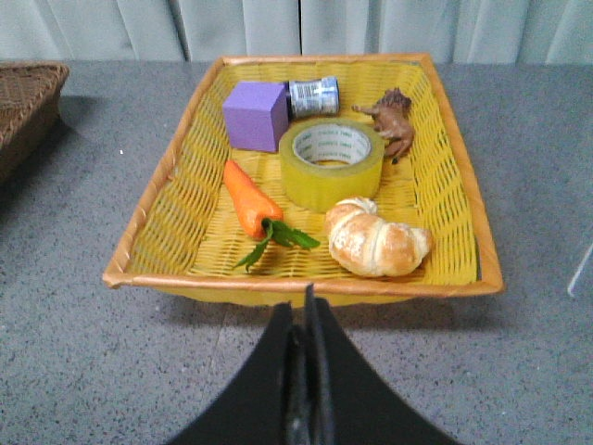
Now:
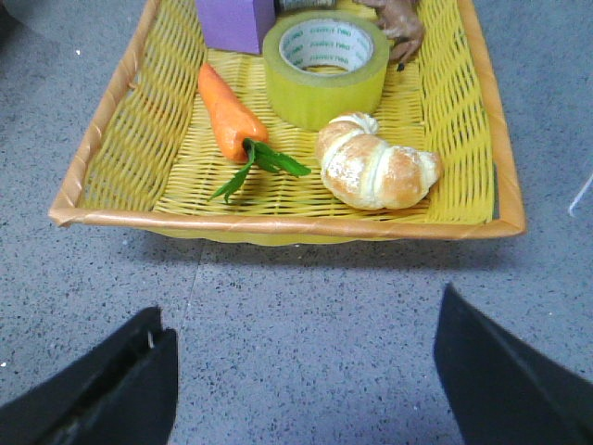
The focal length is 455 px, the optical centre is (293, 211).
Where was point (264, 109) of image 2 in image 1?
[279, 196]
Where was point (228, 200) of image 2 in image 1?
[248, 270]
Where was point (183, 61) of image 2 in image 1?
[212, 158]
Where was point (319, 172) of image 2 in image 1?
[327, 246]
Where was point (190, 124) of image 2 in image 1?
[216, 209]
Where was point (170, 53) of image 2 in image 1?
[201, 151]
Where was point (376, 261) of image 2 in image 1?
[380, 324]
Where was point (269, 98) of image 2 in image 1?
[283, 187]
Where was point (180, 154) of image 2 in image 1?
[207, 233]
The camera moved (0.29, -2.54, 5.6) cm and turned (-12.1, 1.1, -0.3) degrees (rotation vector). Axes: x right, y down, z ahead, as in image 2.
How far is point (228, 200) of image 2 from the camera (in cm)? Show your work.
Same point in image 1: (248, 270)
Lens distortion: small
With the camera's turn undone = (248, 270) rotated by (12.1, -1.1, 0.3) degrees = (239, 173)
Shift in y = 173 - 200 = -27 px
Pixels from centre = 173 - 211 = -38 px
Depth = (focal length × move down - pixels from centre × move ahead) / shift = (455 × (-2.54) - (-38) × 5.6) / (-27) = (-1155.7 - (-212.8)) / (-27) = -942.9 / (-27) = 34.9 cm
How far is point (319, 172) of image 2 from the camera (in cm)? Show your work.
Same point in image 1: (327, 246)
Lens distortion: small
With the camera's turn undone = (327, 246) rotated by (12.1, -1.1, 0.3) degrees = (318, 150)
Shift in y = 150 - 172 = -22 px
Pixels from centre = 150 - 211 = -61 px
Depth = (focal length × move down - pixels from centre × move ahead) / shift = (455 × (-2.54) - (-61) × 5.6) / (-22) = (-1155.7 - (-341.6)) / (-22) = -814.1 / (-22) = 37.0 cm
